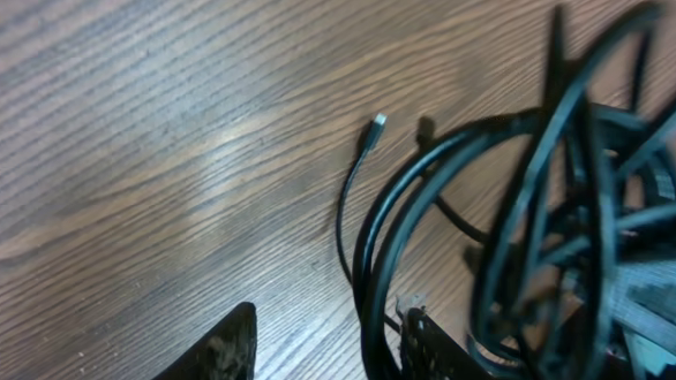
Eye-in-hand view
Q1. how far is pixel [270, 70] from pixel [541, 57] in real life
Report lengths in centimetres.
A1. 28.8 centimetres

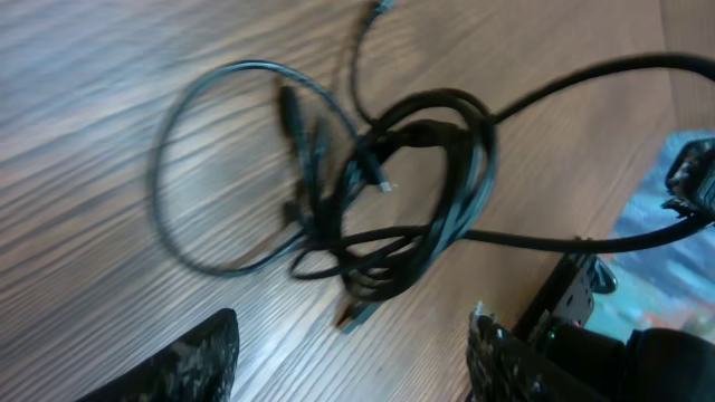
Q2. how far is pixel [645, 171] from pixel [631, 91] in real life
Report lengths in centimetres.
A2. 13.9 centimetres

